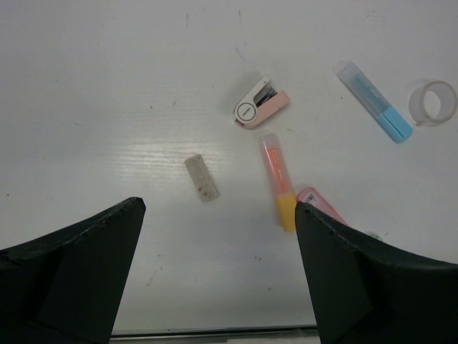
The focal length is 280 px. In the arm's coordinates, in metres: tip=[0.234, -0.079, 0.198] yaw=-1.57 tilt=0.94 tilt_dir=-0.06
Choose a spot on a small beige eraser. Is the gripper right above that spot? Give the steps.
Small beige eraser: pixel (204, 184)
Where the gripper would land: (211, 197)
Offset right in the picture ≈ -0.009 m
Offset up in the picture ≈ 0.015 m
Picture right, in the arm's axes = (cos(yaw), sin(yaw)) = (cos(-1.57), sin(-1.57)) = (0.001, -1.000)
Picture up, in the arm's axes = (-sin(yaw), cos(yaw)) = (1.000, 0.001)
Move = offset right · picture right + offset up · picture up = -0.009 · (0.001, -1.000) + 0.015 · (1.000, 0.001) = (0.015, 0.009) m
Target = tip + move = (0.234, -0.079) + (0.015, 0.009) = (0.249, -0.070) m
Distance to move = √(0.015² + 0.009²) = 0.017 m
Lined up (within 0.02 m)? 0.017 < 0.02, so yes
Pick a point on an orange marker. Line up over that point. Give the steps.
Orange marker: pixel (269, 145)
Where the gripper would land: (211, 197)
Offset right in the picture ≈ 0.067 m
Offset up in the picture ≈ 0.062 m
Picture right, in the arm's axes = (cos(yaw), sin(yaw)) = (cos(-1.57), sin(-1.57)) = (0.001, -1.000)
Picture up, in the arm's axes = (-sin(yaw), cos(yaw)) = (1.000, 0.001)
Move = offset right · picture right + offset up · picture up = 0.067 · (0.001, -1.000) + 0.062 · (1.000, 0.001) = (0.062, -0.067) m
Target = tip + move = (0.234, -0.079) + (0.062, -0.067) = (0.296, -0.146) m
Distance to move = √(0.062² + (-0.067)²) = 0.091 m
Lined up to begin with (within 0.02 m)? 0.091 ≥ 0.02, so no
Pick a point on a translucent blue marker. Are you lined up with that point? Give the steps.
Translucent blue marker: pixel (351, 74)
Where the gripper would land: (211, 197)
Offset right in the picture ≈ 0.166 m
Offset up in the picture ≈ 0.150 m
Picture right, in the arm's axes = (cos(yaw), sin(yaw)) = (cos(-1.57), sin(-1.57)) = (0.001, -1.000)
Picture up, in the arm's axes = (-sin(yaw), cos(yaw)) = (1.000, 0.001)
Move = offset right · picture right + offset up · picture up = 0.166 · (0.001, -1.000) + 0.150 · (1.000, 0.001) = (0.150, -0.166) m
Target = tip + move = (0.234, -0.079) + (0.150, -0.166) = (0.384, -0.245) m
Distance to move = √(0.150² + (-0.166)²) = 0.224 m
Lined up (within 0.02 m)? 0.224 ≥ 0.02, so no
